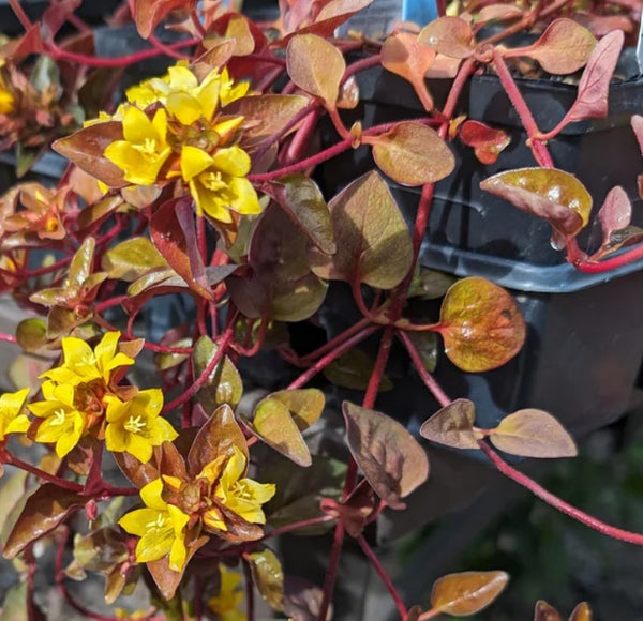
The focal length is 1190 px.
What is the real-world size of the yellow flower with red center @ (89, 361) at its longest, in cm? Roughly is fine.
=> Tip to tip, the yellow flower with red center @ (89, 361) measures about 2 centimeters.
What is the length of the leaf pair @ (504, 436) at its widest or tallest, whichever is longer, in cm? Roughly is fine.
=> The actual length of the leaf pair @ (504, 436) is close to 4 centimeters.
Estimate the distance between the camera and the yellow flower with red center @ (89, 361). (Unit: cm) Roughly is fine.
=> The depth of the yellow flower with red center @ (89, 361) is 26 centimeters.
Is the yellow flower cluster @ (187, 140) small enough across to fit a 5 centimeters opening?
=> yep
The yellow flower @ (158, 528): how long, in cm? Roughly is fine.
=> Along its longest axis, the yellow flower @ (158, 528) measures 2 centimeters.
